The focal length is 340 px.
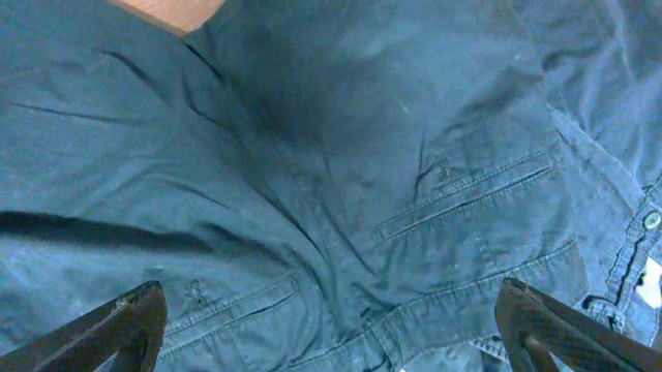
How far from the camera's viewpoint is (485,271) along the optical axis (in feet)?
0.889

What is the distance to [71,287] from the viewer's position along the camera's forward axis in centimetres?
26.3

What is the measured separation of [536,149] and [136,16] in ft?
1.230

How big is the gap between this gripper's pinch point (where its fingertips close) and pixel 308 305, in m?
0.200

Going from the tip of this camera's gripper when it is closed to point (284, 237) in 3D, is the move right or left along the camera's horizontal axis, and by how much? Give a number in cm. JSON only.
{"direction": "left", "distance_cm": 3.7}

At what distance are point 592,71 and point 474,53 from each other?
0.110 metres

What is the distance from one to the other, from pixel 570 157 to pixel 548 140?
24 millimetres

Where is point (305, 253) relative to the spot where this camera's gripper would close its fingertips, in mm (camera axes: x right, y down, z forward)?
(-19, 24, 191)

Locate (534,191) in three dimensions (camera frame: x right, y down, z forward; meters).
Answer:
(0.170, 0.006, 0.274)

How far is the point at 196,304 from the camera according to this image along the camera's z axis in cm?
27.2

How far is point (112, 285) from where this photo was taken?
26.7cm

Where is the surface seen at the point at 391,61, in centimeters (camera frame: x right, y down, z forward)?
(5.6, -10.8, 29.4)

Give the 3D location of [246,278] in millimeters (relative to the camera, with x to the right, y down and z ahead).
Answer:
(-68, 79, 280)

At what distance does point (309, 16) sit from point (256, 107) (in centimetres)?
10.1

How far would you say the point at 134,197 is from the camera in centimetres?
28.1

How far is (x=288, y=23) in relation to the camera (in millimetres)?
306

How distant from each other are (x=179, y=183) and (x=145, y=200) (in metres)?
0.031

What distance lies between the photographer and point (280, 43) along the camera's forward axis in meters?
0.304

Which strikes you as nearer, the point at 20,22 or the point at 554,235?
the point at 554,235

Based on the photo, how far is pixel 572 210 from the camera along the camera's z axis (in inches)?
11.04

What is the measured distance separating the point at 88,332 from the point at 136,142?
10.34 inches

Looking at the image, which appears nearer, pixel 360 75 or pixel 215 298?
pixel 215 298

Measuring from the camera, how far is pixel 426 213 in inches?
11.04

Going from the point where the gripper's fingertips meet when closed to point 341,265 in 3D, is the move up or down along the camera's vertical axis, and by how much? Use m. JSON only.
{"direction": "down", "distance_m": 0.034}

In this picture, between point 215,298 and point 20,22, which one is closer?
point 215,298
